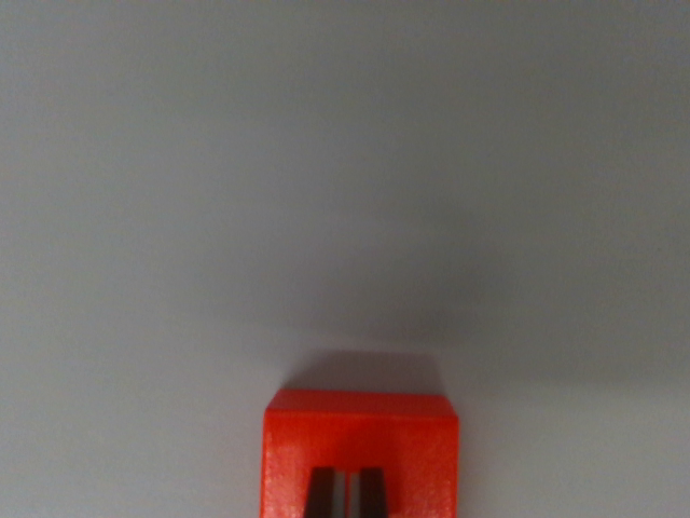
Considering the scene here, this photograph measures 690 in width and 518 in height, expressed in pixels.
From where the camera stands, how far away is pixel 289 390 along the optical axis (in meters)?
0.163

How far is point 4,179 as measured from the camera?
163 mm

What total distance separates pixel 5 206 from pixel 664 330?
16.4 centimetres

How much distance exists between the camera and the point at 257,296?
16.3cm

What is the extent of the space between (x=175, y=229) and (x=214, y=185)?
0.57 inches

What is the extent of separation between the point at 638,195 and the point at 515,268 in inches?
1.33

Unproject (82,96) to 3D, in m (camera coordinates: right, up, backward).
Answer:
(-0.065, 0.041, -0.162)

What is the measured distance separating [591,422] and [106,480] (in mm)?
121

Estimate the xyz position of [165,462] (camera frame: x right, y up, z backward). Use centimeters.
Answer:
(-4.6, -4.9, -16.5)

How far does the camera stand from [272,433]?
14.5 centimetres

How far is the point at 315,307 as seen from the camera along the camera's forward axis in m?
0.163

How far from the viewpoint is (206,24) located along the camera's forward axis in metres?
0.161

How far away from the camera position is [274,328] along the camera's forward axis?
16.3 centimetres

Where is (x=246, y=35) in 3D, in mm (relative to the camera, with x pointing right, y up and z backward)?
(-25, 56, -160)

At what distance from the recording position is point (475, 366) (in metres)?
0.162

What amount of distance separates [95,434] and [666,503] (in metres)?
0.142

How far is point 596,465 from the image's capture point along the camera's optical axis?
163 millimetres
